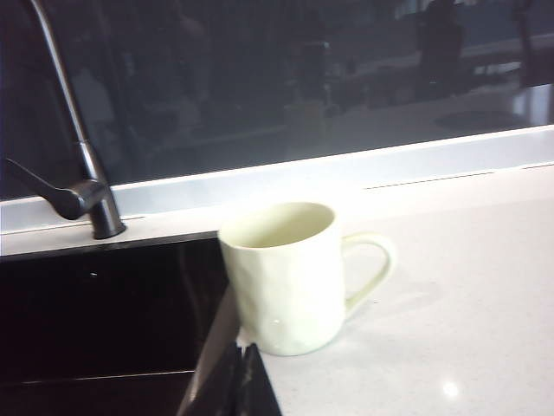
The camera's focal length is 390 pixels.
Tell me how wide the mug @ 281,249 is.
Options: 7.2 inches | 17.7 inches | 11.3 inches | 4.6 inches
4.6 inches
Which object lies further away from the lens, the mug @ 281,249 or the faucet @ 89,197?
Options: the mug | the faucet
the faucet
